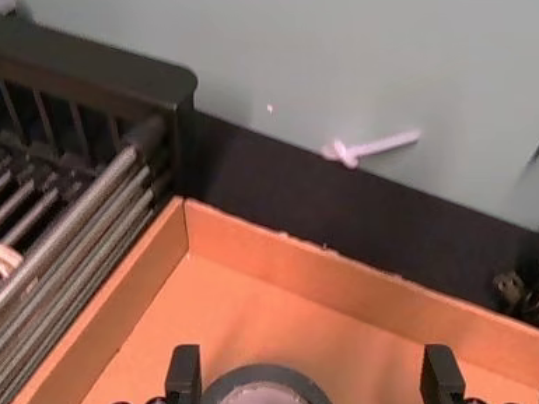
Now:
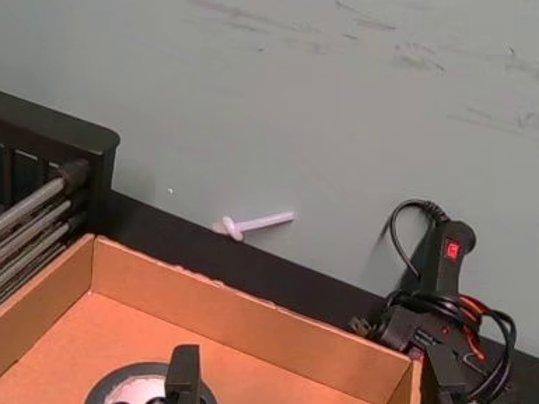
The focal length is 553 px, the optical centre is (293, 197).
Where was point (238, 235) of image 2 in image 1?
[352, 162]
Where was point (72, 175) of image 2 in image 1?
[144, 142]
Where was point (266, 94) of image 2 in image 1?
out of view
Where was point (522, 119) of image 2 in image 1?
out of view
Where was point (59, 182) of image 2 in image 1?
[132, 152]
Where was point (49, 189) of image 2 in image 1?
[123, 161]
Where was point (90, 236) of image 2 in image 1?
[178, 201]
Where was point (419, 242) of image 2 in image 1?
out of view
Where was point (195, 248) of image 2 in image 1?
[302, 182]
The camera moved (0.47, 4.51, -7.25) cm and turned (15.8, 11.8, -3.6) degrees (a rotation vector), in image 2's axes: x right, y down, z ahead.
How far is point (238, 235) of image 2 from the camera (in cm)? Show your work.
Same point in image 1: (352, 162)
Lens distortion: small
With the camera's turn undone = (352, 162) rotated by (-15.8, -11.8, 3.6) degrees = (234, 317)
Shift in y = 317 - 235 = 82 px
Pixels from centre = 317 - 197 = 120 px
Depth = (focal length * move down - pixels from centre * move ahead) / shift = (553 * 4.51 - 120 * (-7.25)) / 82 = (2494.03 - (-870)) / 82 = 3364.03 / 82 = 41.0 cm
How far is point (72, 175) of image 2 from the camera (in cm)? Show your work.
Same point in image 1: (144, 142)
Lens distortion: small
With the camera's turn undone = (144, 142) rotated by (-15.8, -11.8, 3.6) degrees = (9, 284)
Shift in y = 284 - 175 = 109 px
Pixels from centre = 284 - 197 = 87 px
Depth = (focal length * move down - pixels from centre * move ahead) / shift = (553 * 4.51 - 87 * (-7.25)) / 109 = (2494.03 - (-630.75)) / 109 = 3124.78 / 109 = 28.7 cm
